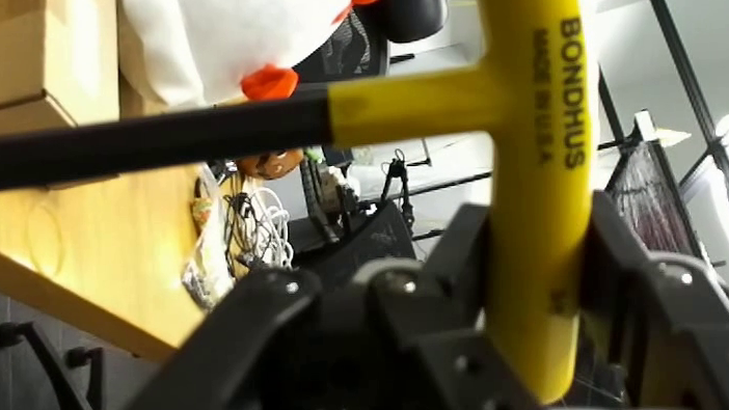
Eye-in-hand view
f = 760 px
(1) Can you tell me which is farther away, the spot at pixel (206, 200) or the spot at pixel (421, 336)?
Solution: the spot at pixel (206, 200)
(2) Which is nearest the camera out of the spot at pixel (693, 278) and the spot at pixel (208, 256)?
Solution: the spot at pixel (693, 278)
(3) Let me know the depth of the spot at pixel (54, 388). Measure in cm.
Solution: 208.9 centimeters
(4) Distance of the spot at pixel (233, 175) from camera < 50 centimeters?
Solution: no
(5) How far is the spot at pixel (675, 337) from me, looking through this camera? Measure in cm.
Solution: 10.4 centimeters
(6) How long would a straight line from the spot at pixel (233, 175) to the spot at pixel (675, 337) be? Measure in cm.
Solution: 87.8 centimeters
